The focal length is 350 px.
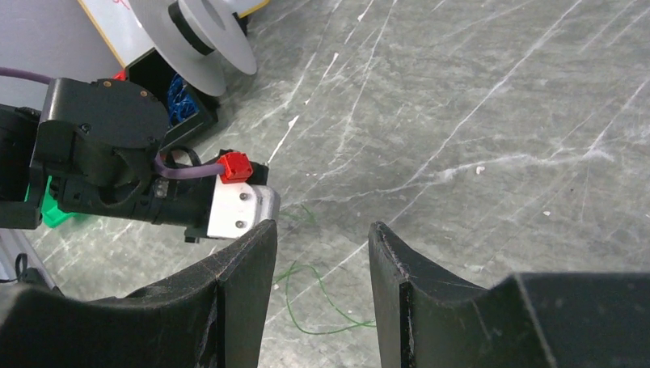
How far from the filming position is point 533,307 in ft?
0.103

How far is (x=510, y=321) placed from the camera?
35 mm

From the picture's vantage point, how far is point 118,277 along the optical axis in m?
0.543

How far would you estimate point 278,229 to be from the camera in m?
0.450

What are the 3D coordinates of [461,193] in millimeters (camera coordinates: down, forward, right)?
(10, 368, 145)

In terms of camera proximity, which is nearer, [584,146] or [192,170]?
[192,170]

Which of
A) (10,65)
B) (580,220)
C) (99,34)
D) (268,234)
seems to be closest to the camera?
(268,234)

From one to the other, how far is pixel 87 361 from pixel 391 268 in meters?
0.066

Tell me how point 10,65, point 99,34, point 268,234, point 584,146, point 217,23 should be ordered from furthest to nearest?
point 99,34
point 10,65
point 217,23
point 584,146
point 268,234

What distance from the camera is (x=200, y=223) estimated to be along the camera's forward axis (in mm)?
318

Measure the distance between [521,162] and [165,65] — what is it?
0.590 meters

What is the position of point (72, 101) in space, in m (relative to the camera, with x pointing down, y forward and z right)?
(-0.050, 0.217, -0.154)

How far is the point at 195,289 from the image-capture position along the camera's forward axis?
3.10 inches

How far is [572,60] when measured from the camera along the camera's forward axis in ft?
1.211

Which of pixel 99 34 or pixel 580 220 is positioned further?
pixel 99 34

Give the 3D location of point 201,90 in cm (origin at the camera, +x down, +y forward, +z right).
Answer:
(-13.4, 50.7, -17.6)

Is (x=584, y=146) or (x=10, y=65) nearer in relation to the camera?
(x=584, y=146)

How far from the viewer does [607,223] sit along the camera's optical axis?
303mm

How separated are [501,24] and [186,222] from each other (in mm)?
425

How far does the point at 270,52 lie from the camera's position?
1.936 feet

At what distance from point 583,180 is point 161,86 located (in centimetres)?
65.6

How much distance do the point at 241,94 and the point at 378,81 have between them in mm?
237

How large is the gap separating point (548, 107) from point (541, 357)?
40.9cm
